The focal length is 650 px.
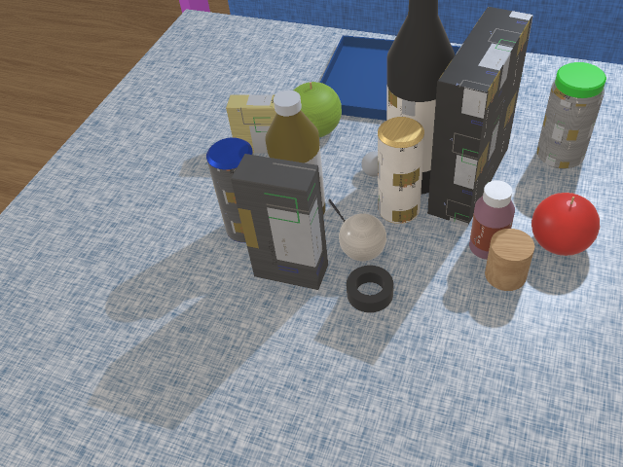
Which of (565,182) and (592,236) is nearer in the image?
(592,236)

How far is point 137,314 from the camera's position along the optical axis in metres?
0.763

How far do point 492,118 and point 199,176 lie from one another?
407 millimetres

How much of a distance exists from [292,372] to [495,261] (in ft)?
0.831

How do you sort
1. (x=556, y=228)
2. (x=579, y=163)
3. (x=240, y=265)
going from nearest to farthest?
(x=556, y=228)
(x=240, y=265)
(x=579, y=163)

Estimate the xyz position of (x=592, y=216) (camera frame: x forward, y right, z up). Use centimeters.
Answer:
(72.6, 31.3, 1.9)

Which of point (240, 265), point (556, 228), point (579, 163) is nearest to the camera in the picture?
point (556, 228)

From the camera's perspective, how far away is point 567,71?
31.07 inches

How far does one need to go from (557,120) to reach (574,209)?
14.2 cm

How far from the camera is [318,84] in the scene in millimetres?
912

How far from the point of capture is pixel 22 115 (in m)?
2.549

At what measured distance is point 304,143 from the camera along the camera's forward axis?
0.740 metres

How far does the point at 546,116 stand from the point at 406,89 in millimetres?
214

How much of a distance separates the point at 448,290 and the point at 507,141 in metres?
0.251

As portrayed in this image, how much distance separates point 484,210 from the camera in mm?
727

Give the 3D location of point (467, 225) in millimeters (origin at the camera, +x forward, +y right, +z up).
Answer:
(808, 194, 10)

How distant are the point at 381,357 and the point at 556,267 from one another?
0.238 meters

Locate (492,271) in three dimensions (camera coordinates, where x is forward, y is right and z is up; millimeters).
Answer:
(734, 204, -43)

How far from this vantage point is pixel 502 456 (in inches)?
24.31

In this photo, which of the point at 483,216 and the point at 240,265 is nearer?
the point at 483,216

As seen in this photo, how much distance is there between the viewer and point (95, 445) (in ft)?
2.163

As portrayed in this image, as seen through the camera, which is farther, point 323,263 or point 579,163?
point 579,163

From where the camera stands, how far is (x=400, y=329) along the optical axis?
2.362 feet
